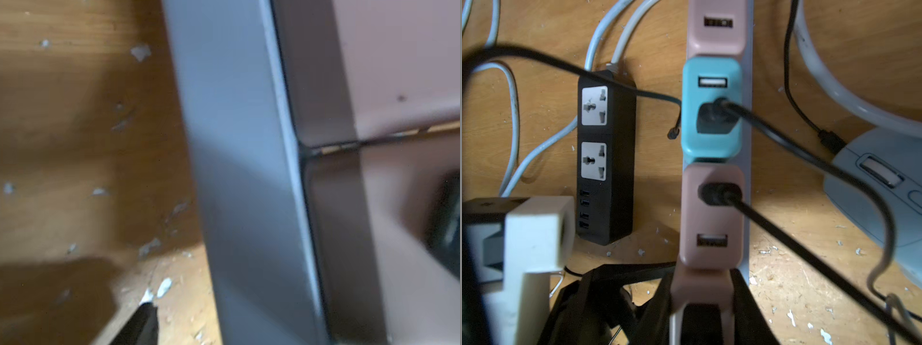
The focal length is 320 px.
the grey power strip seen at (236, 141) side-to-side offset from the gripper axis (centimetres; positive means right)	-0.2
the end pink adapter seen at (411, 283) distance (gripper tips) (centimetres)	5.0
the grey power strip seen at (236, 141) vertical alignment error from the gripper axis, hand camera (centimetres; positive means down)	-5.3
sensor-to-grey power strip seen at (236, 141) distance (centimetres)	7.5
